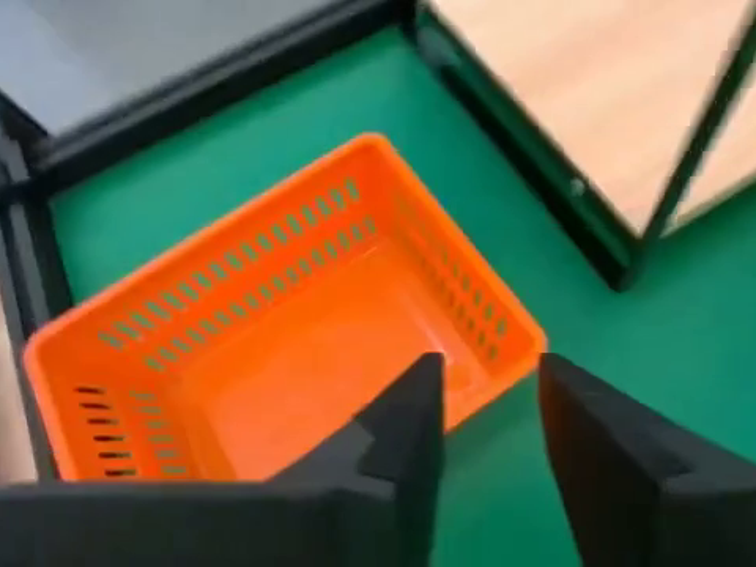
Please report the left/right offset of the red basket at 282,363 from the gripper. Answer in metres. 0.08 metres to the left.
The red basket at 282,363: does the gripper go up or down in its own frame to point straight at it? Down.
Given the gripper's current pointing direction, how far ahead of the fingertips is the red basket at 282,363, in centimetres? 11 centimetres.
